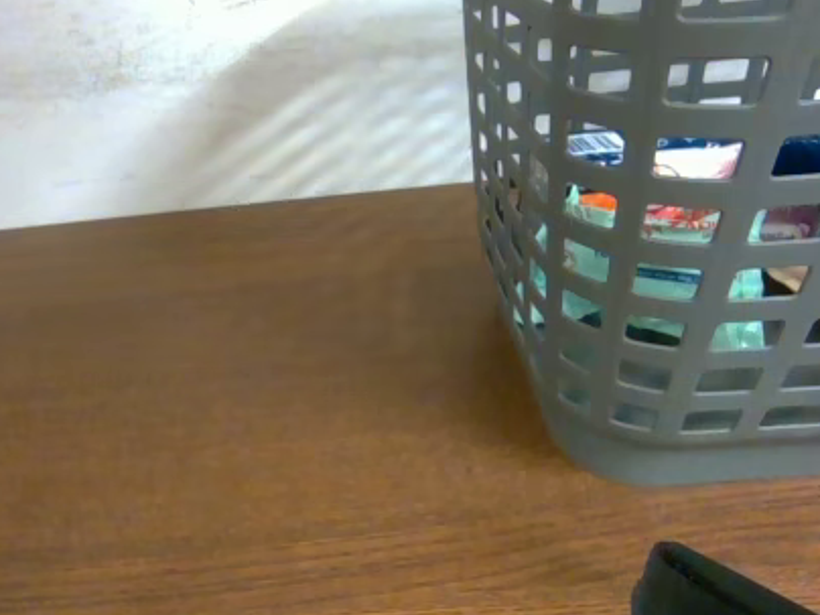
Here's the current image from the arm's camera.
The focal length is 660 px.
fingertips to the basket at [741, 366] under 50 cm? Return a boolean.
true
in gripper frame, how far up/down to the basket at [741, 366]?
down by 4.7 cm
